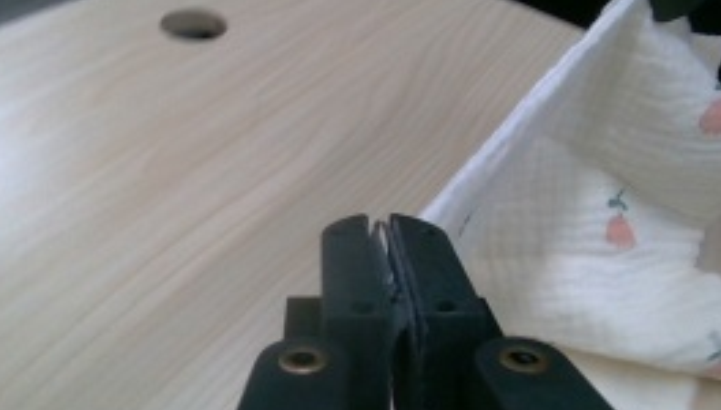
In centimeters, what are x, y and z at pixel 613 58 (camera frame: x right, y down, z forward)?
(10.2, -5.9, 24.9)

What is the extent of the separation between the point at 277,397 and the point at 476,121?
371mm

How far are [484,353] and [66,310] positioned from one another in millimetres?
233

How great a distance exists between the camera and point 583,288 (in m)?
0.28

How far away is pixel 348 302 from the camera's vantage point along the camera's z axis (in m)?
0.08

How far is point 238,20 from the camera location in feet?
1.50

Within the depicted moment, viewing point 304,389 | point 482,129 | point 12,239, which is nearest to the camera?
point 304,389

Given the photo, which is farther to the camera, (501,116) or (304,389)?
(501,116)

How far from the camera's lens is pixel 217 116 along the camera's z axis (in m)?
0.37

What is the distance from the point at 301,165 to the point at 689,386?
0.746 feet

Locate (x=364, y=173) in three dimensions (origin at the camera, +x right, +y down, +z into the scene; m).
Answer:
(0.002, -0.018, 0.355)

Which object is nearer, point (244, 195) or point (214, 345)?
point (214, 345)

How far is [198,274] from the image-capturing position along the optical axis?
280 millimetres

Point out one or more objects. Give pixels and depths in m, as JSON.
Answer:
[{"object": "cloth", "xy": [621, 211], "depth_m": 0.290}]

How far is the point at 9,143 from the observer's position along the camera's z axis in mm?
318

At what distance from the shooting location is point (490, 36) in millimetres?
511

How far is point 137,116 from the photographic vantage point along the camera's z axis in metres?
0.35

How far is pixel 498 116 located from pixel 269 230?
201 millimetres
